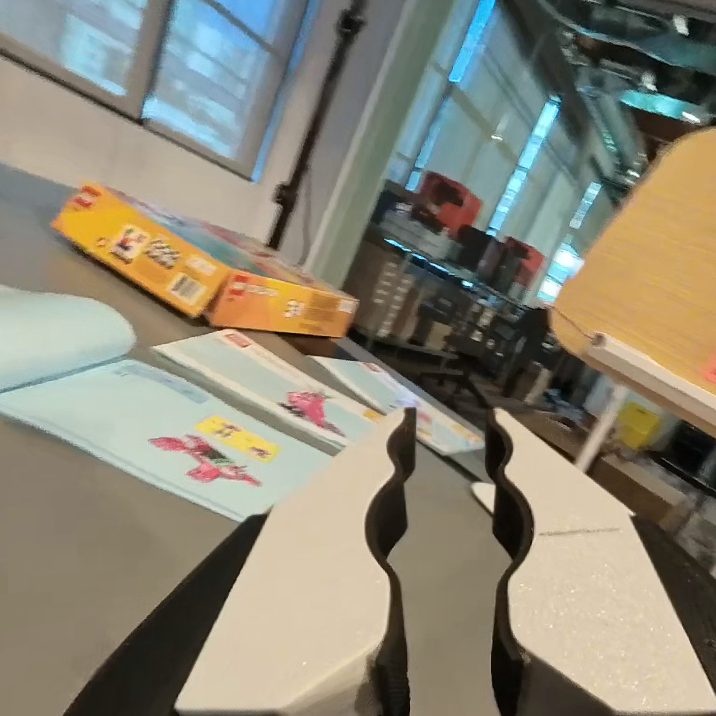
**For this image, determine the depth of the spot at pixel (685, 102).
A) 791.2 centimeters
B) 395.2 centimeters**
B) 395.2 centimeters

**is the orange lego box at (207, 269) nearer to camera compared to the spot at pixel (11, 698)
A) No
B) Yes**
A) No

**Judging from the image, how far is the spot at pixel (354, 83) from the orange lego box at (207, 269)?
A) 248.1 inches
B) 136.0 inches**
B) 136.0 inches

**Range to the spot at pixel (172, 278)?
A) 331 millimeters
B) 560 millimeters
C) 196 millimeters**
B) 560 millimeters

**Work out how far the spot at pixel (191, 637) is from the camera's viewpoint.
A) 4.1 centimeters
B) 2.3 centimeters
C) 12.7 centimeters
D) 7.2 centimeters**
D) 7.2 centimeters

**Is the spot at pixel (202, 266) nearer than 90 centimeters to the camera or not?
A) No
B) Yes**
B) Yes

